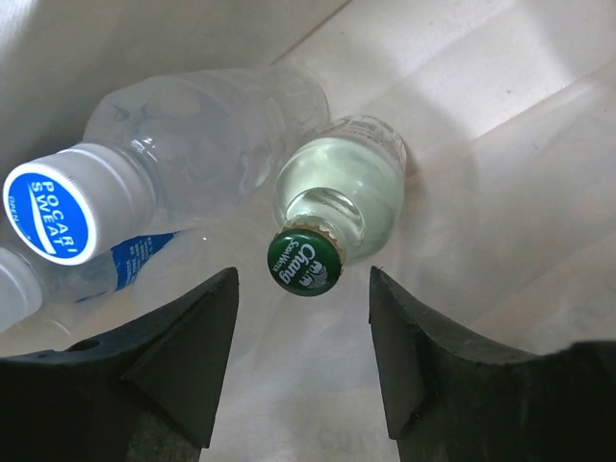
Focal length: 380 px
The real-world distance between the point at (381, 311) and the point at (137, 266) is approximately 11.7 cm.
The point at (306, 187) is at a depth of 16.5 cm.
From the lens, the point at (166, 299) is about 16.4 cm away.
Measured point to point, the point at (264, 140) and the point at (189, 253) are 6.2 cm apart.
